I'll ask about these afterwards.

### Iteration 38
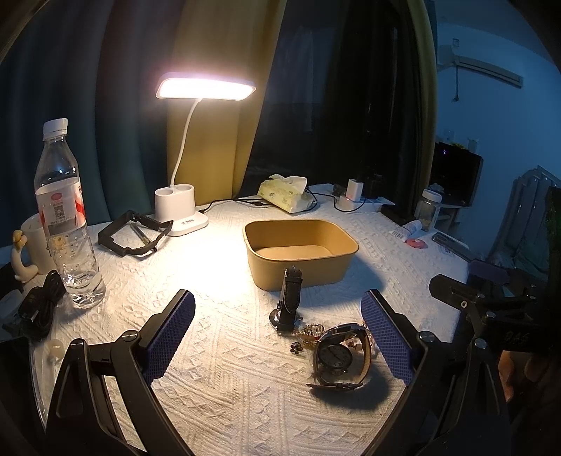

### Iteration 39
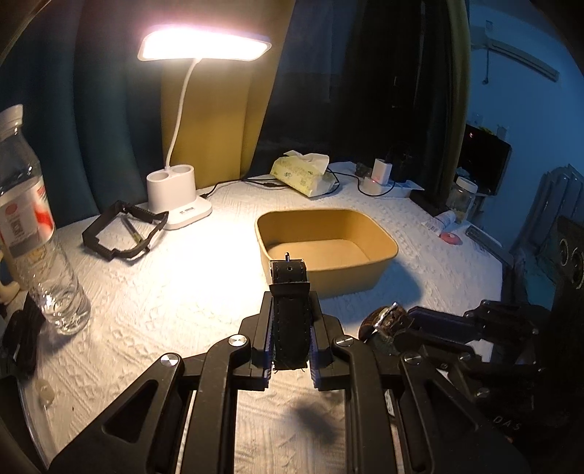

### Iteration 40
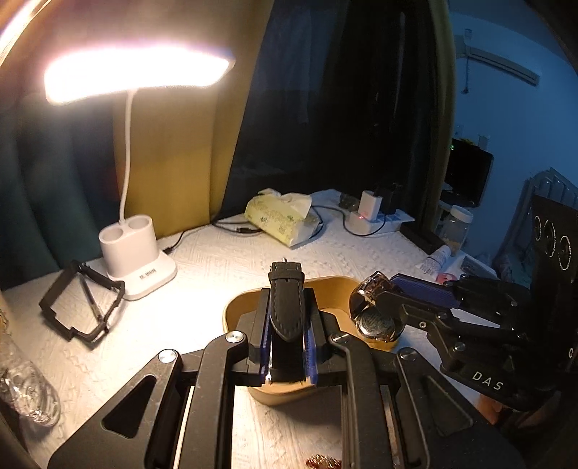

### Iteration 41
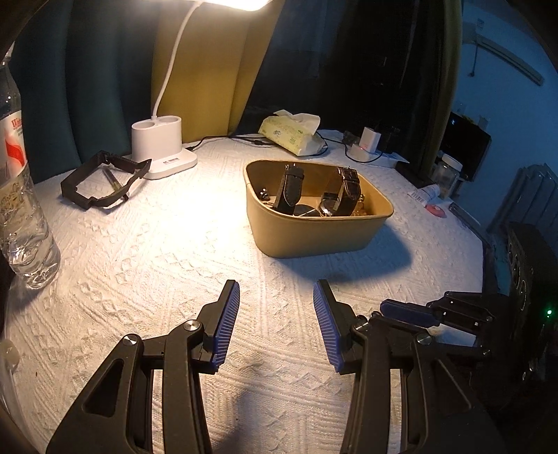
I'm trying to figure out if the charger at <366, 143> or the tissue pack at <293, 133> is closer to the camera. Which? The tissue pack.
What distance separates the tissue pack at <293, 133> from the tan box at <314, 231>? 28.2 centimetres.
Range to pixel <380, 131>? 48.1 centimetres.
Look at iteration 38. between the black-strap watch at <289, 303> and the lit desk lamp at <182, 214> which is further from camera The lit desk lamp.
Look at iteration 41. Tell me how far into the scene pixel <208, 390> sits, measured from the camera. 10.3 centimetres.
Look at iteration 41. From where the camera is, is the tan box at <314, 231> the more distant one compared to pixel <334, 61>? No.
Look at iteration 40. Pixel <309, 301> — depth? 10.6 centimetres.
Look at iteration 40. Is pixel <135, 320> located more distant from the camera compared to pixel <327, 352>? Yes.
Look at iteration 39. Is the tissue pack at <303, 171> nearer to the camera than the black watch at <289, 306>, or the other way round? The black watch.
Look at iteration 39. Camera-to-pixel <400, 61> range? 74.0 centimetres.
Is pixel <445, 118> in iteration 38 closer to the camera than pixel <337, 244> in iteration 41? No.
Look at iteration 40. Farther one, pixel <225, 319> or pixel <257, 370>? Pixel <225, 319>.
